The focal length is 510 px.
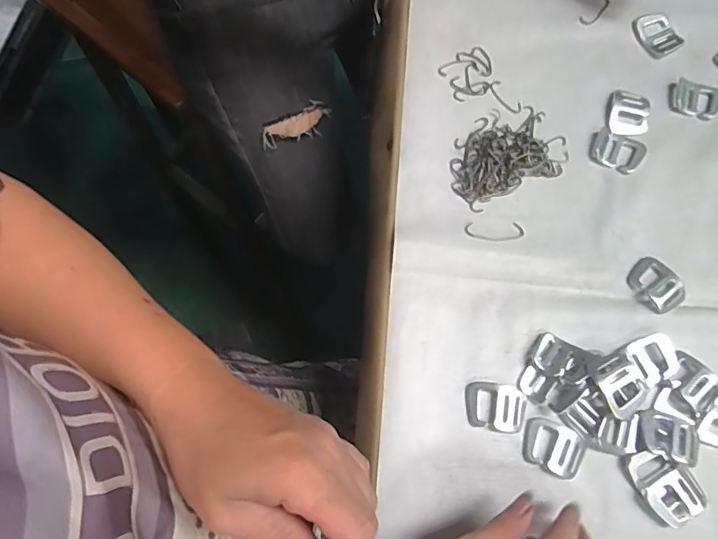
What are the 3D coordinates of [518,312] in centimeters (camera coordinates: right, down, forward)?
(12.8, 3.4, 40.1)

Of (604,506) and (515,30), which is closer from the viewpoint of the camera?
(604,506)

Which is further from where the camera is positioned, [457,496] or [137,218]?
[137,218]

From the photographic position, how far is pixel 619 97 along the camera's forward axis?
0.458m

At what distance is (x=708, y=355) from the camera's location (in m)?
0.390

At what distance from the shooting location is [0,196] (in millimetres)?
291

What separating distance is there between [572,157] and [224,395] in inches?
14.11

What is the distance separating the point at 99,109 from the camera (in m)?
1.336

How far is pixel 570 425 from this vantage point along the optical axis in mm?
372

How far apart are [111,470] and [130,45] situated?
0.657m

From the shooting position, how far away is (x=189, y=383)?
0.823 ft

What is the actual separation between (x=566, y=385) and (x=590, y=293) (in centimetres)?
8.2

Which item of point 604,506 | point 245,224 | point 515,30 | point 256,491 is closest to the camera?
point 256,491

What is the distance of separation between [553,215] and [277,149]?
1.104 feet

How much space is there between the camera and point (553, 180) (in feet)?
1.438

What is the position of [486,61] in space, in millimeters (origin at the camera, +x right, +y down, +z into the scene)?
(117, -191, 470)

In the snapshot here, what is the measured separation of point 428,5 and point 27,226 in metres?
0.393

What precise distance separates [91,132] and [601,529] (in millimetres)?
1361

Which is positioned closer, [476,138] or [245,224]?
[476,138]

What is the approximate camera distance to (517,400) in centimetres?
37.8

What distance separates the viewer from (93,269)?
0.287 metres

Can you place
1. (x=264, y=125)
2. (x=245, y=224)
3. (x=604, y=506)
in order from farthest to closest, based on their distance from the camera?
(x=245, y=224)
(x=264, y=125)
(x=604, y=506)

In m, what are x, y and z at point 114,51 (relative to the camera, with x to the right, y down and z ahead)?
(-0.320, -0.284, 0.683)
